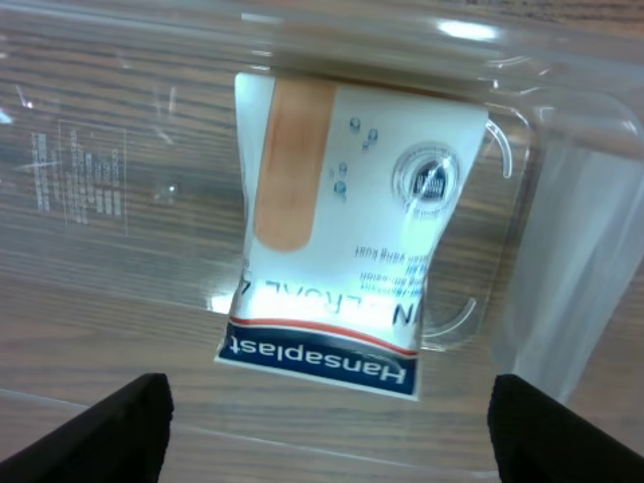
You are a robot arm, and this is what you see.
For the point at [334, 156] and the point at [42, 346], which is farther from the camera?

The point at [42, 346]

How far from the camera would you say the point at [613, 77] is?

0.160 metres

What's the camera's distance to the point at [593, 227]?

0.179 metres

